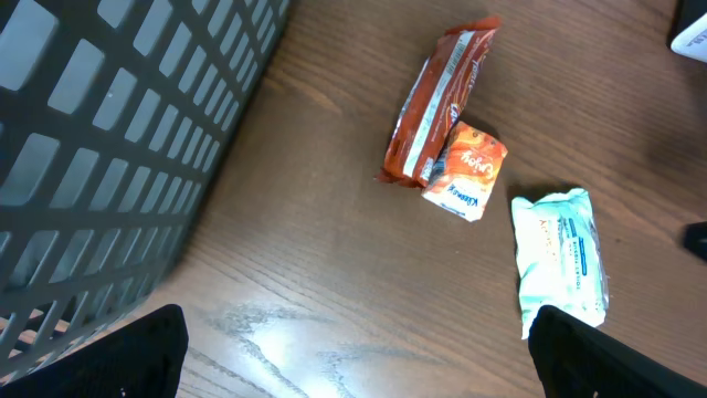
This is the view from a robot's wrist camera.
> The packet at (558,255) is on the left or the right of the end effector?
Right.
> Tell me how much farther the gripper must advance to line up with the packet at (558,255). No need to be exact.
~19 centimeters.
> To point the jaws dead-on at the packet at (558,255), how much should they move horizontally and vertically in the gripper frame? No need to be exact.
18 centimeters right and 11 centimeters down.
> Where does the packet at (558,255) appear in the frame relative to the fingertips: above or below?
Above.
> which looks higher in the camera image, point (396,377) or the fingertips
The fingertips.
